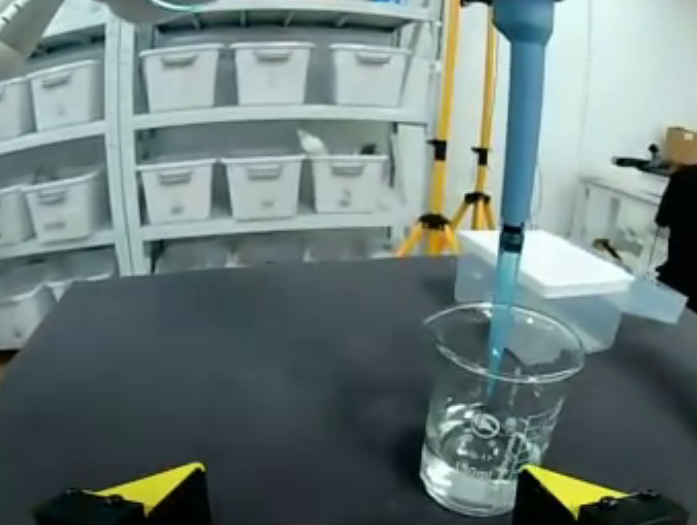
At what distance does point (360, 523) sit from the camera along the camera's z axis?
0.166m

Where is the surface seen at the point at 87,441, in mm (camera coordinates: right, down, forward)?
(-153, 97, 202)

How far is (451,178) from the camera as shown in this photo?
86.68 inches

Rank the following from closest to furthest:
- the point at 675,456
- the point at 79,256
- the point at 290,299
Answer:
the point at 675,456 → the point at 290,299 → the point at 79,256

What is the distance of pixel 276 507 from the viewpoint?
174 millimetres

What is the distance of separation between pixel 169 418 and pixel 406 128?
1.926m

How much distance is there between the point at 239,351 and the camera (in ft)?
1.006

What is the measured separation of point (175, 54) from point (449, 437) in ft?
5.075

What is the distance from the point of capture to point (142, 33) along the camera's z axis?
1.385 metres

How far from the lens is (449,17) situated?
1381 millimetres

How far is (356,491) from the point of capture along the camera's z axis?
7.27 inches

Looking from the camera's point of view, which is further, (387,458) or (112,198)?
(112,198)

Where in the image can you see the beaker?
(498,404)

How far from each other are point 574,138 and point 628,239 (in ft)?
2.770

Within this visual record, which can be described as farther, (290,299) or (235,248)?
(235,248)

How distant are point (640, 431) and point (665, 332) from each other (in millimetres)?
184

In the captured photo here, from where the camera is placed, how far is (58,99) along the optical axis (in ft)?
4.139

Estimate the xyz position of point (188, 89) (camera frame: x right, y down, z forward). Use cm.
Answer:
(-56.5, -62.5, 138.6)
